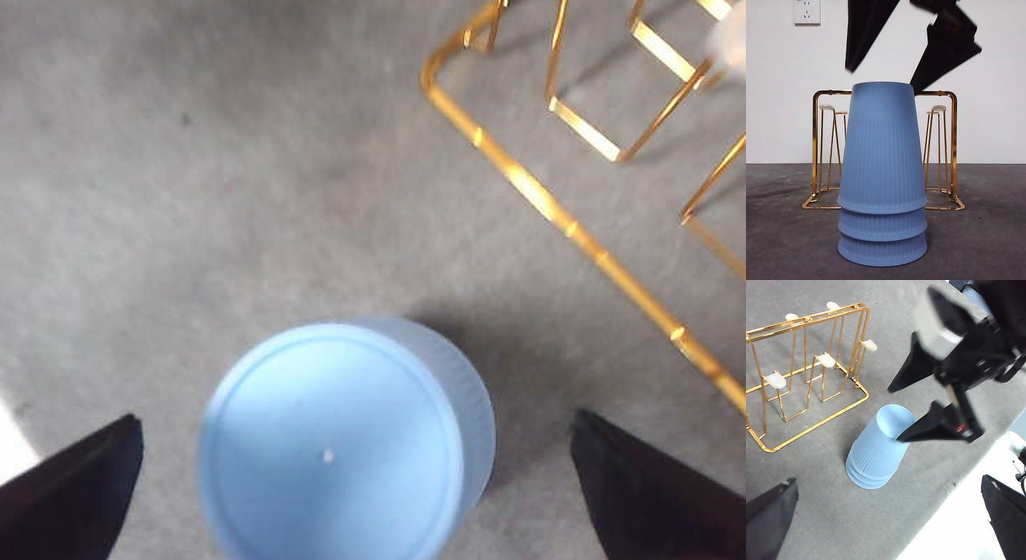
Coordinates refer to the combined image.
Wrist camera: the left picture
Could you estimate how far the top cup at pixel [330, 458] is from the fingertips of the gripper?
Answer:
approximately 1.8 cm
